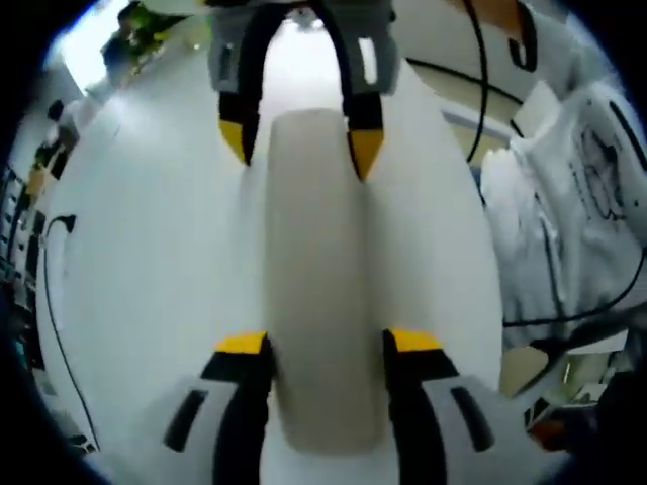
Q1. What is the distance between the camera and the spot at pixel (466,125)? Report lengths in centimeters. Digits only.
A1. 29.7

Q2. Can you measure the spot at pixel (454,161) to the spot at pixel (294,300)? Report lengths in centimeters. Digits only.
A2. 17.8

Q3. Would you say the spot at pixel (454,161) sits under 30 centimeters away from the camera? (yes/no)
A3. yes

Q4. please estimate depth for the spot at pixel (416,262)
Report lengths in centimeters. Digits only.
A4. 13.3

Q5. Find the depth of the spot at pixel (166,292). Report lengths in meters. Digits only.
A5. 0.126

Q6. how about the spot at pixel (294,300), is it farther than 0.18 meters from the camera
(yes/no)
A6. no

